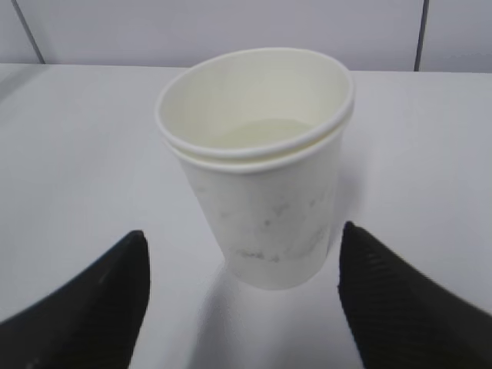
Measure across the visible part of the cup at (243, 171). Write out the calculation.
True span ≈ 9.7 cm
Opposite edges: (228, 261), (265, 48)
Apparent span = √((265 − 228)² + (261 − 48)²) = 216 px
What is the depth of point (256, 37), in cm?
34.8
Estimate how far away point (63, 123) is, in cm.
32.9
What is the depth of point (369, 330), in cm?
9.7
